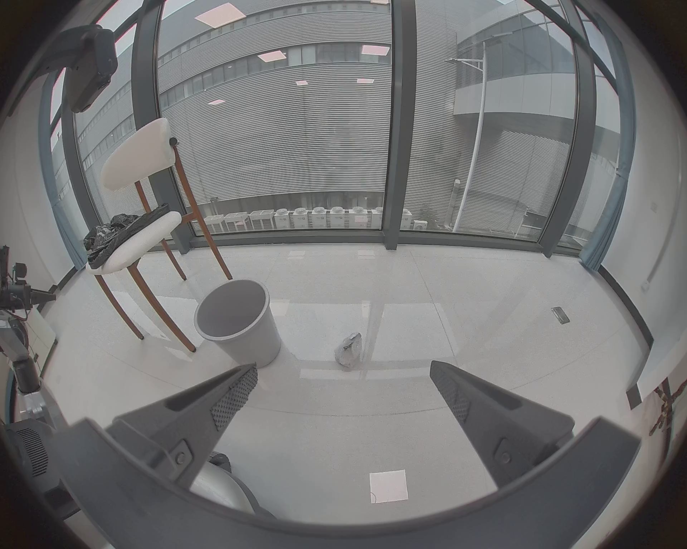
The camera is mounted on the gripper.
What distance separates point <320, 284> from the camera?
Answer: Maybe 34.4in.
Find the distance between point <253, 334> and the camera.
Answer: Roughly 18.1in.
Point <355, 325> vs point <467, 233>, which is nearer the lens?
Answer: Point <355, 325> is the nearer one.
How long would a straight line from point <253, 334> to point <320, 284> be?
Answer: Somewhere around 17.7in.
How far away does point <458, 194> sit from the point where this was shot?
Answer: Roughly 39.2in.
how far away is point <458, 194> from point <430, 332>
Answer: 35.4in or so.
